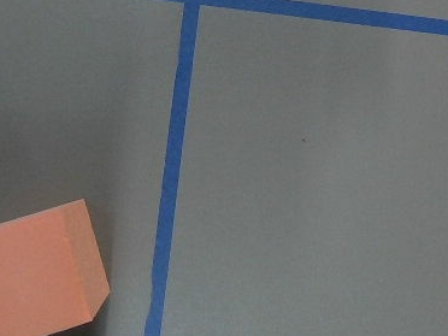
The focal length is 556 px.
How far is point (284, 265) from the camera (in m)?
0.352
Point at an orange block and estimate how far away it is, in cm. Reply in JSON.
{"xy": [22, 276], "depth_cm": 27.8}
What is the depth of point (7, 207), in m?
0.343
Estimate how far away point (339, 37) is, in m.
0.356
